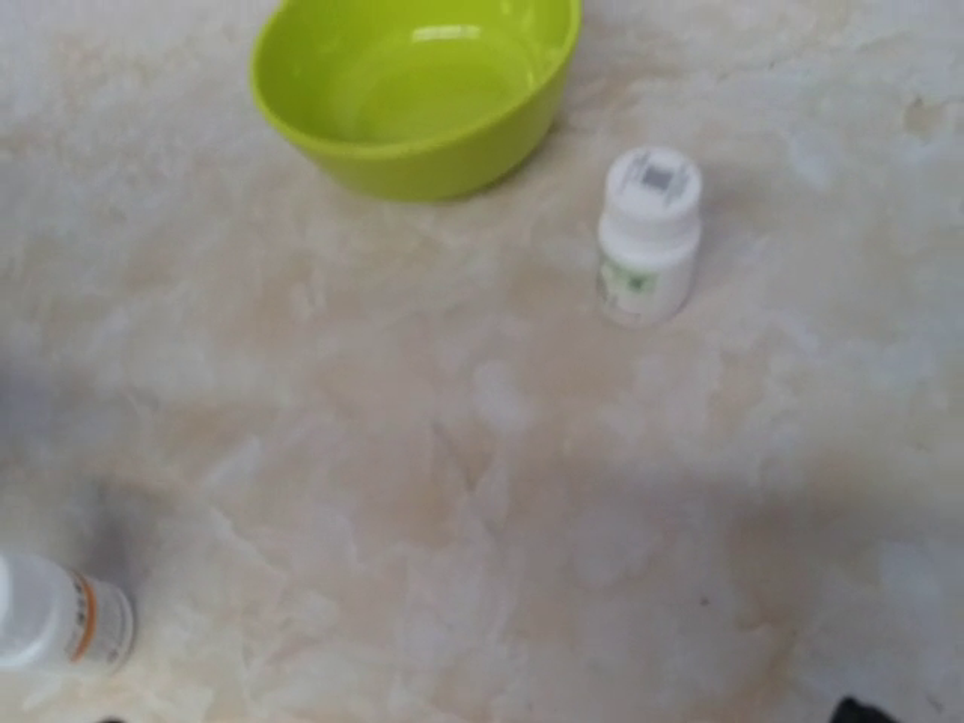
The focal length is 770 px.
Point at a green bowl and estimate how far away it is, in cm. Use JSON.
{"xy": [416, 98], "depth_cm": 28.7}
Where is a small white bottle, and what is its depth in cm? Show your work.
Location: (651, 226)
Edge pixels: (598, 237), (699, 237)
Size in the image = 699 - 598 = 101 px
Physical size ≈ 2.8 cm
Distance from the camera = focal length * physical size / size in the image = 770 * 2.8 / 101 = 21.3 cm
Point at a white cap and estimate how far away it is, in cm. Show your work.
Location: (654, 184)
Edge pixels: (605, 190), (700, 194)
Size in the image = sqrt((700 - 605)^2 + (194 - 190)^2) = 95 px
Physical size ≈ 2.5 cm
Distance from the camera = focal length * physical size / size in the image = 770 * 2.5 / 95 = 20.3 cm
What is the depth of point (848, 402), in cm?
21.4
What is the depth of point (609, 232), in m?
0.210
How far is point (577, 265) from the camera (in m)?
0.250
